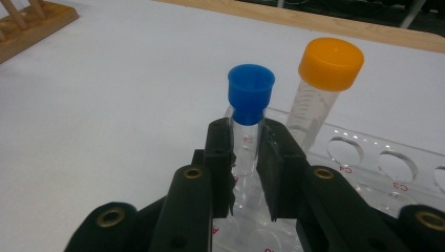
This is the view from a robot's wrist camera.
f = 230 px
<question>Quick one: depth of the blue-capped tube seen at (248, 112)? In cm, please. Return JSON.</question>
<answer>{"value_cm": 6.9}</answer>
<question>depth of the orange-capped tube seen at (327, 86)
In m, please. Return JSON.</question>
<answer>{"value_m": 0.083}</answer>
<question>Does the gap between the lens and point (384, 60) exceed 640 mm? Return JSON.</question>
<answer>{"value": false}</answer>
